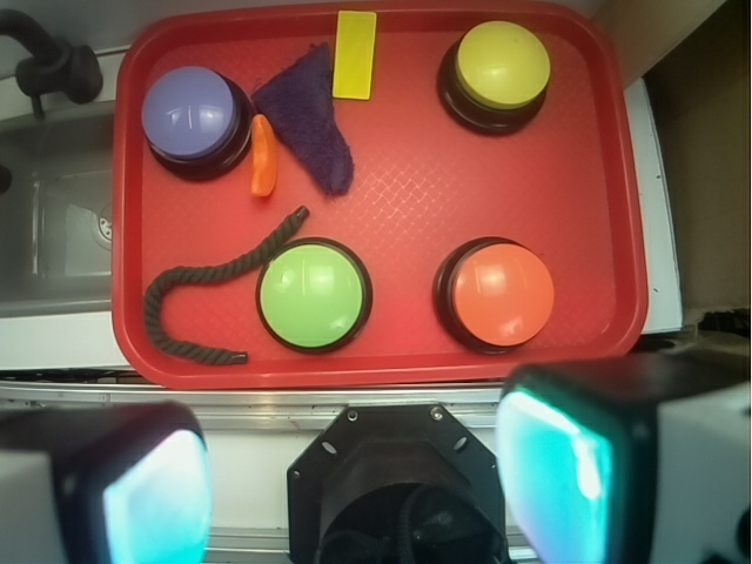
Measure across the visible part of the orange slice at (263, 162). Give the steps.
Physical span ≈ 6.1 cm
Edge pixels: (263, 198), (265, 117)
Span in the image = √((265 − 263)² + (198 − 117)²) = 81 px
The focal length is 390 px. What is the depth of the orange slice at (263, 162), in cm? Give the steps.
Depth = focal length × physical span / span in the image = 390 × 6.1 / 81 = 29.4 cm
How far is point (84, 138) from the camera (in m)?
0.306
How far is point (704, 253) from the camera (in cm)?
28.5
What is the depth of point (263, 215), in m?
0.298
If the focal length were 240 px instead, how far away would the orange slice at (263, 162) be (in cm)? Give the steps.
Depth = focal length × physical span / span in the image = 240 × 6.1 / 81 = 18.1 cm
